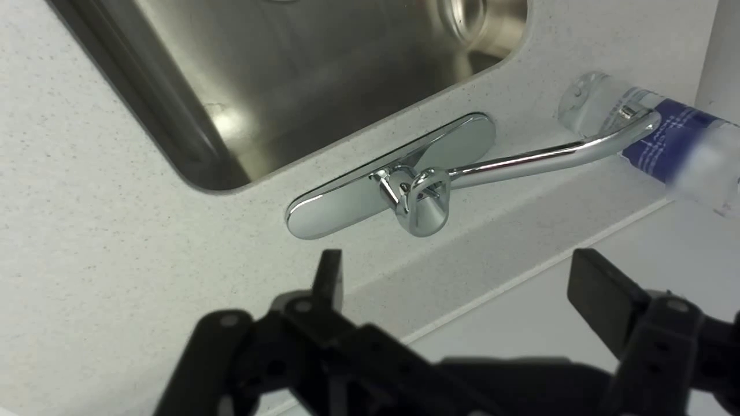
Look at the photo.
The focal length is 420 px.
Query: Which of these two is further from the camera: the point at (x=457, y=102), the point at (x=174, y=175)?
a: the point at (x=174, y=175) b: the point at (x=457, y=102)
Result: b
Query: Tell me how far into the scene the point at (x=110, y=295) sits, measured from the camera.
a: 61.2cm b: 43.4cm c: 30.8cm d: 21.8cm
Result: b
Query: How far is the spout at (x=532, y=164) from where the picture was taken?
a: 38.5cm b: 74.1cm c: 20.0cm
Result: a
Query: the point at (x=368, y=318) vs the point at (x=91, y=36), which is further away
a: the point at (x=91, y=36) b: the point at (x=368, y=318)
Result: b
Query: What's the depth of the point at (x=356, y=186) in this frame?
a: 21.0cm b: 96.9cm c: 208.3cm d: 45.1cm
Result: d
